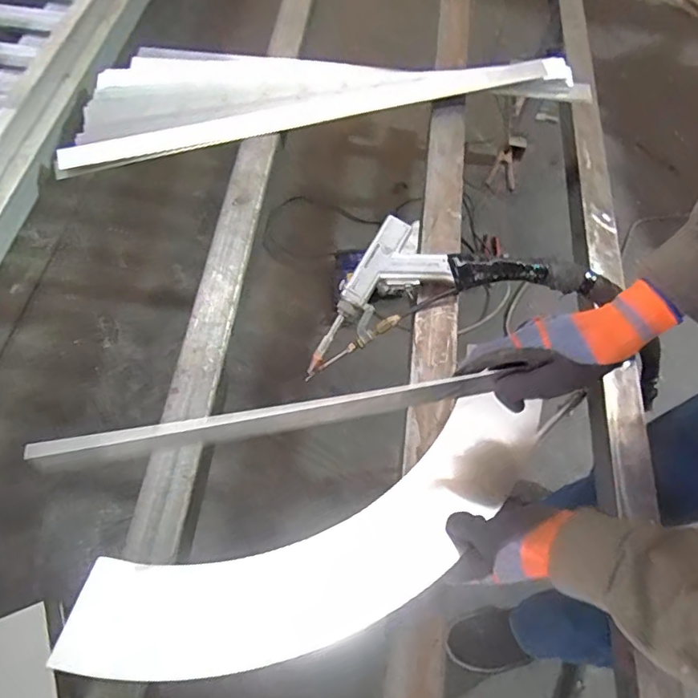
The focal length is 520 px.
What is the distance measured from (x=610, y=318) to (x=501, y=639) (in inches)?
33.08

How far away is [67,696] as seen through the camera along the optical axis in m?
0.491

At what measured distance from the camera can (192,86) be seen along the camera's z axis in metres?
0.932

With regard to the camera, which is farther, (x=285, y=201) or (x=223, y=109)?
(x=285, y=201)

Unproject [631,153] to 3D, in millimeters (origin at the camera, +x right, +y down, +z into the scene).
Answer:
(1023, -708, 1897)

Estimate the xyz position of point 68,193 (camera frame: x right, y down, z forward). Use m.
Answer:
(-0.812, -0.450, 1.515)

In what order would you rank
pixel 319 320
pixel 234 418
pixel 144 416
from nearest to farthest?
pixel 234 418
pixel 144 416
pixel 319 320

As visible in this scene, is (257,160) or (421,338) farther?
(257,160)

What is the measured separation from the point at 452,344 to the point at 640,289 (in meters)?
0.259

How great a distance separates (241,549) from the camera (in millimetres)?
1083

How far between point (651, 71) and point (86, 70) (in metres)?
2.086

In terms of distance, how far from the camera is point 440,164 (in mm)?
863

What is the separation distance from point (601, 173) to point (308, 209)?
0.895m

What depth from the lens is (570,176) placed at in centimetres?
108.7

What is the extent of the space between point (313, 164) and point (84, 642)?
143.5 cm

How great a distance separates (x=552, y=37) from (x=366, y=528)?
4.546ft

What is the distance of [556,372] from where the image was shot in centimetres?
48.1

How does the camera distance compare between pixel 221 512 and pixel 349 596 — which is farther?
pixel 221 512

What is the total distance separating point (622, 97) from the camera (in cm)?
202.2

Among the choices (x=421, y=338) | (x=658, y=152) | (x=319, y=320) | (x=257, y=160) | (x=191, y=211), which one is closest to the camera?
(x=421, y=338)

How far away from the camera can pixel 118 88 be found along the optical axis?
0.940m

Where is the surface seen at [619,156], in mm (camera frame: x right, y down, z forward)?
(982, -700, 1896)

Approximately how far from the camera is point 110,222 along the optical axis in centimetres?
159.1
